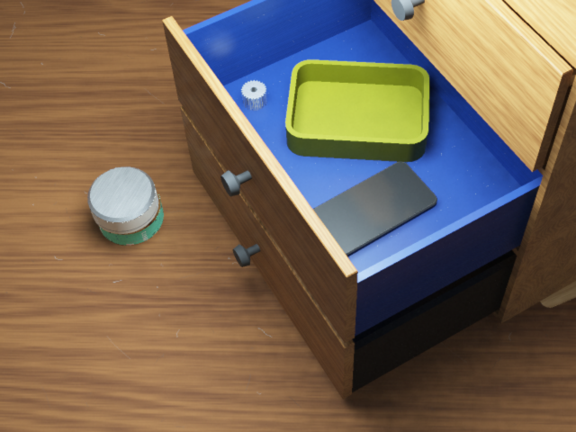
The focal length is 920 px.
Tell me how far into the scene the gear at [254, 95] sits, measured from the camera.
1089 mm.
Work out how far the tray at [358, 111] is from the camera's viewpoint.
1094 mm.
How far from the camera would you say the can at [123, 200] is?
1144 mm.
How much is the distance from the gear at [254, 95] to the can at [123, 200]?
212 mm.
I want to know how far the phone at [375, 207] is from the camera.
1010 mm.
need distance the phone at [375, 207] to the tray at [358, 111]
143 mm.
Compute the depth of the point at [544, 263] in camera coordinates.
1030 mm.
